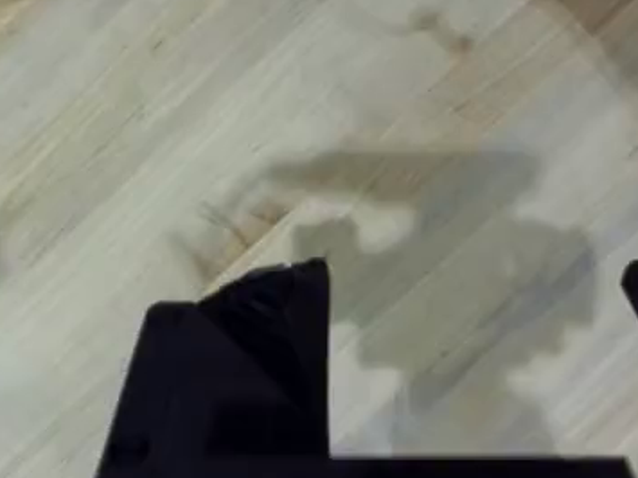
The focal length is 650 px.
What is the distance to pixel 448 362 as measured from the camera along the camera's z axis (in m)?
0.434

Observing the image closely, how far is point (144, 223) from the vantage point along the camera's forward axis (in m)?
0.449

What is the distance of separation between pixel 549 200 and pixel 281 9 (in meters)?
0.219

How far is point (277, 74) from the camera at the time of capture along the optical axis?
441 millimetres

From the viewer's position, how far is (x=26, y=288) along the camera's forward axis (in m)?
0.457

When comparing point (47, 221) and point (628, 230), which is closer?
point (628, 230)

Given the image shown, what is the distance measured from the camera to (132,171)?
450 mm

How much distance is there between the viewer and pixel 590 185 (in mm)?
425

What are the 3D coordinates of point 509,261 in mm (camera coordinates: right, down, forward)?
(126, 15, 430)

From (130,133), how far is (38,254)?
0.105 m

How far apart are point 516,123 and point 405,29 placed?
0.317ft

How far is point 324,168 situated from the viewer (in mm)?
439

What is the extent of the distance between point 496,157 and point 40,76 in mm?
317

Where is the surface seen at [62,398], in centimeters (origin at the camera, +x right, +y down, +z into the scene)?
(-17.7, 10.9, 45.6)

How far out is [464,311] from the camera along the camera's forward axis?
1.420ft

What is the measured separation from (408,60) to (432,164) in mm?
71

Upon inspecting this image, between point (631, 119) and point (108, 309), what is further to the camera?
point (108, 309)

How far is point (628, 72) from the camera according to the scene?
0.422 metres

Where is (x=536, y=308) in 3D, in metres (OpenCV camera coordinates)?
(0.143, 0.045, 0.429)

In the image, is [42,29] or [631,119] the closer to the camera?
[631,119]

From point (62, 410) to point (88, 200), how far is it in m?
0.146
